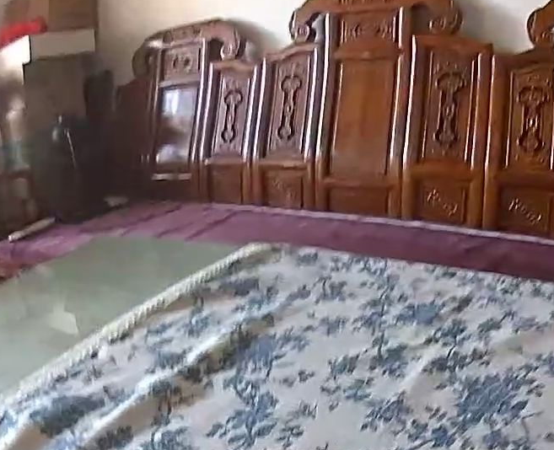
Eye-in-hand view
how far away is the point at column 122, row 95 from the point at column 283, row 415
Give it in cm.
183.3 centimeters.
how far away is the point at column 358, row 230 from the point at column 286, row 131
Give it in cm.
47.5 centimeters.
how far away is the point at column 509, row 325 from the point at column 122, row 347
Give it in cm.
42.3 centimeters.
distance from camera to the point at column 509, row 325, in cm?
51.2 centimeters.
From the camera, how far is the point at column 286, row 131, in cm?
158.0 centimeters.
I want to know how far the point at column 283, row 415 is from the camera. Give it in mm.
402 millimeters.
